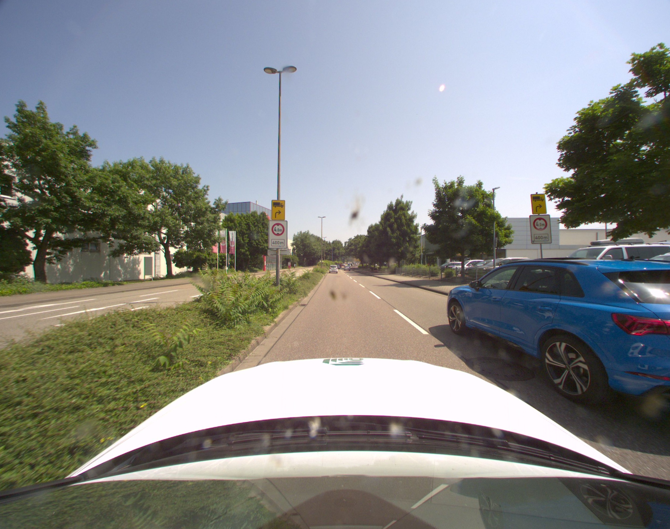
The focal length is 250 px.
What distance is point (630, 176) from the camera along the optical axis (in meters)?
6.82

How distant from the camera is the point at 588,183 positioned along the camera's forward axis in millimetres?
7802

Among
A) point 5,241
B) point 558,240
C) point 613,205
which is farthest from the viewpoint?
point 558,240

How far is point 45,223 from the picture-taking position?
17709 mm

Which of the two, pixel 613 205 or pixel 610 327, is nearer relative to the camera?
pixel 610 327

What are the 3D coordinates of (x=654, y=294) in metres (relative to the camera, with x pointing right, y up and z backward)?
(2.76, -0.27, -2.20)

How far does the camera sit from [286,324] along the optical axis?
659cm

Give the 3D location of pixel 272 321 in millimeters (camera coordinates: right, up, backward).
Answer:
(-1685, -1448, -6325)

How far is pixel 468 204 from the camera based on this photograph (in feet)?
59.0

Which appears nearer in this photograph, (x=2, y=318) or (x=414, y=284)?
(x=2, y=318)

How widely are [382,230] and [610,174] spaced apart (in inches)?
1241

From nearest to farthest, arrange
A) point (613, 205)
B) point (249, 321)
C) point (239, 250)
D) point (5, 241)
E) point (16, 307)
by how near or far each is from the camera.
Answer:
point (249, 321) → point (613, 205) → point (16, 307) → point (5, 241) → point (239, 250)

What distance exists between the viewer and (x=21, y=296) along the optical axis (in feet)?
44.8

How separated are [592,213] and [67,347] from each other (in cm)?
1264

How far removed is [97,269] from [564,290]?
42.5 meters

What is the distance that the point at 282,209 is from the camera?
1128 centimetres

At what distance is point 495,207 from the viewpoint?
54.2 feet

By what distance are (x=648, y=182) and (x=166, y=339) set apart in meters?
11.0

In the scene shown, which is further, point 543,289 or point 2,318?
point 2,318

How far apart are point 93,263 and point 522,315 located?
4180 centimetres

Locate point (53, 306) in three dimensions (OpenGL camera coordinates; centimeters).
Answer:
(-1242, -185, -1090)

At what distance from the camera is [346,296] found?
12046mm

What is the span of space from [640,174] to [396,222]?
30671 mm
